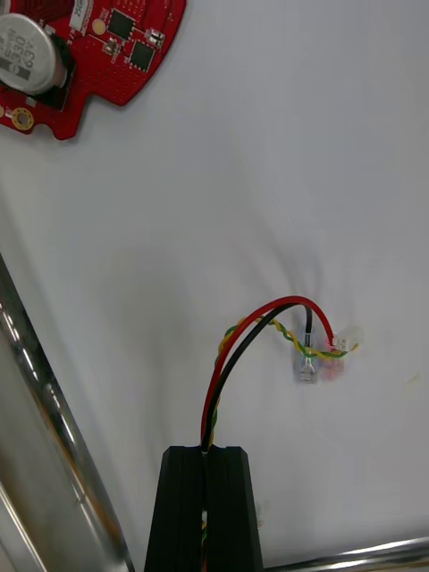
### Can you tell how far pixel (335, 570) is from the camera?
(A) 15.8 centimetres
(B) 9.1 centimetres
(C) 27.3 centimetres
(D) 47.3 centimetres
A

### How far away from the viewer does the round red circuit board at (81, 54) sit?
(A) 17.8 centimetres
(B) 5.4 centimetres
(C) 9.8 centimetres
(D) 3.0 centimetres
C

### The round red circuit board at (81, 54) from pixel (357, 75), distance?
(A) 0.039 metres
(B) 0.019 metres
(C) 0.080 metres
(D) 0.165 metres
C

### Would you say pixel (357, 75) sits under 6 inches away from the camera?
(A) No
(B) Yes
B

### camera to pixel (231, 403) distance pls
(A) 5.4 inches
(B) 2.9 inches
A

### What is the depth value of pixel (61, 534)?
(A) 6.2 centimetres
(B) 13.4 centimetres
B

